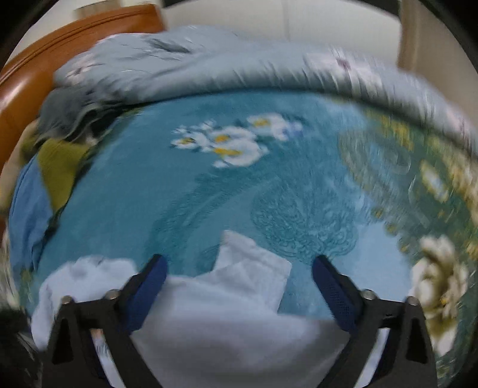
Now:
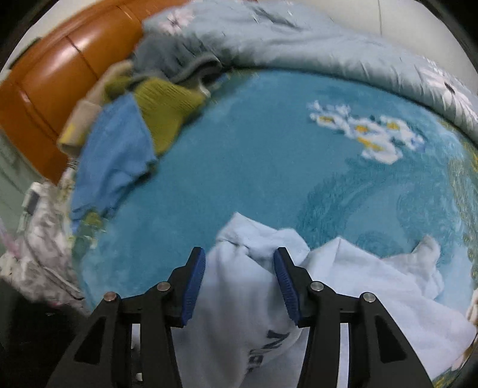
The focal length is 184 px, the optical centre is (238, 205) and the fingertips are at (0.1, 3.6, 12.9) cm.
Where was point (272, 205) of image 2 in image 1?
[127, 239]
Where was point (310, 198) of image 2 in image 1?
[155, 225]
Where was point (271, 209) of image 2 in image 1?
[125, 243]
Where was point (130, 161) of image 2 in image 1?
[38, 220]
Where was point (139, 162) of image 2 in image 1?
[44, 220]
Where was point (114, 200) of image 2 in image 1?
[34, 255]
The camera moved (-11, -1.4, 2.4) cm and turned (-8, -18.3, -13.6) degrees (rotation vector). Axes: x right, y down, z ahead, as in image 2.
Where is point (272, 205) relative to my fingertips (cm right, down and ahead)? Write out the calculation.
Match in image 1: (127, 239)
Lens distortion: too large to triangulate
Depth by eye: about 20.5 cm
Right of the camera = (x - centre x) * depth / focal length = (272 - 238) * 20.5 / 184 = 3.8 cm
Down from the camera = (y - centre y) * depth / focal length = (205 - 205) * 20.5 / 184 = 0.0 cm
Offset = (right, down, depth) - fingertips = (3.8, 0.0, 20.5) - (0.1, 3.6, 12.9) = (3.7, -3.6, 7.6) cm
Between the fingers? no
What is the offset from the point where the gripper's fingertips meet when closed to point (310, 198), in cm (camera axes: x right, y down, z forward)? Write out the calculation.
Match in image 1: (155, 225)
Lens distortion: too large to triangulate
Depth by eye: about 19.8 cm
Right of the camera: about 8.2 cm
Down from the camera: about -0.8 cm
Offset = (right, down, depth) - fingertips = (8.2, -0.8, 19.8) - (0.1, 3.6, 12.9) = (8.1, -4.4, 6.9) cm
Between the fingers? no
